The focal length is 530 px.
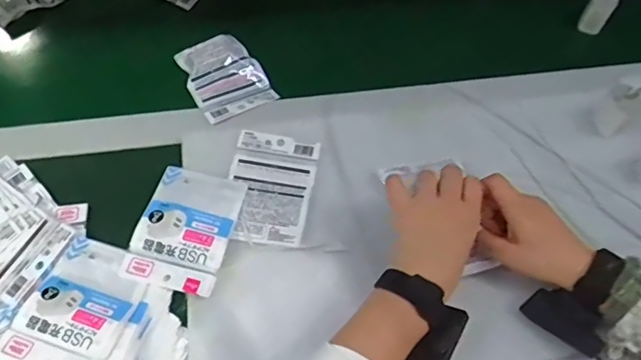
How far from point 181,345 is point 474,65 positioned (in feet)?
3.529

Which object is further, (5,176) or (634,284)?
(5,176)

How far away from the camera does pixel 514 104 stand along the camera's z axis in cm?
66.2

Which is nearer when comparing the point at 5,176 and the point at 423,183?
the point at 423,183

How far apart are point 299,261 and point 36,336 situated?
260mm

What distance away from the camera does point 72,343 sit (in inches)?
18.45

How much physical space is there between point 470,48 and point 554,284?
890mm

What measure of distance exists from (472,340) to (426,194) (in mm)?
166

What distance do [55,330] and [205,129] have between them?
282 mm

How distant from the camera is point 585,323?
0.500 metres

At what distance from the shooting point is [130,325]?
49.5 centimetres

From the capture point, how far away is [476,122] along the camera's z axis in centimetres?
67.5

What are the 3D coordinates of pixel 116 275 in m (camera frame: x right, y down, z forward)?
(-0.208, 0.097, 0.522)

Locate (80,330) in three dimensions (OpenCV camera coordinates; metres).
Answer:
(-0.225, 0.141, 0.477)

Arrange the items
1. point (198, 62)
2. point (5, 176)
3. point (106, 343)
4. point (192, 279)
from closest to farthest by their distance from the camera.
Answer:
point (106, 343) → point (192, 279) → point (5, 176) → point (198, 62)

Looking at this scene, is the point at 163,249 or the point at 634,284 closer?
the point at 634,284

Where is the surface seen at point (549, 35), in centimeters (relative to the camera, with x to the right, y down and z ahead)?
(46.0, -29.2, 112.0)

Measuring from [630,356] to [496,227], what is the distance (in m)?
0.157

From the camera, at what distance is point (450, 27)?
126.7 cm

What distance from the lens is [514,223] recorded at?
20.54 inches

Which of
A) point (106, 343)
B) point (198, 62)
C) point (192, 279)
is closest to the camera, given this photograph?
point (106, 343)

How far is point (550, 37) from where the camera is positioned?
1133 millimetres

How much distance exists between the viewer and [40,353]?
1.511 ft
